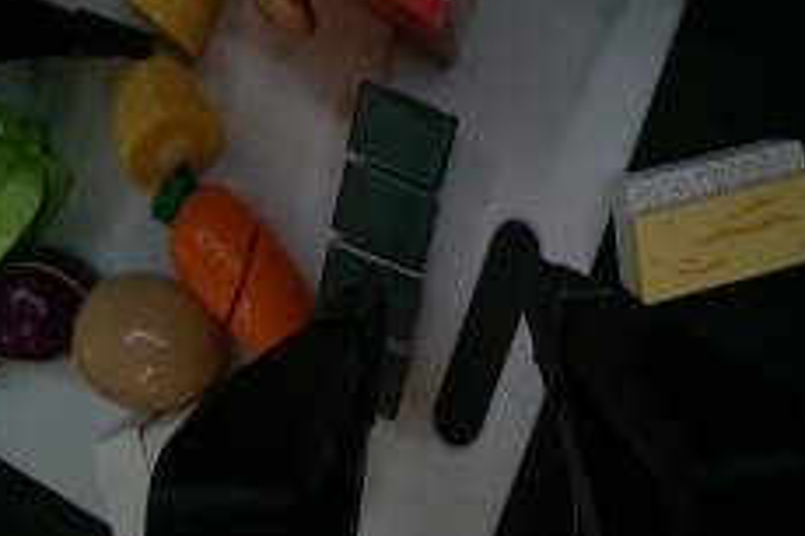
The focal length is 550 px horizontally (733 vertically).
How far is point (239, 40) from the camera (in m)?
0.242
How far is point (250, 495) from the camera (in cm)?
7.2
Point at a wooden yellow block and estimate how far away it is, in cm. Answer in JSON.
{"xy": [789, 218], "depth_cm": 20.7}
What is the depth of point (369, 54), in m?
0.240
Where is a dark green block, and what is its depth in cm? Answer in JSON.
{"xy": [404, 134], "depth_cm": 20.4}
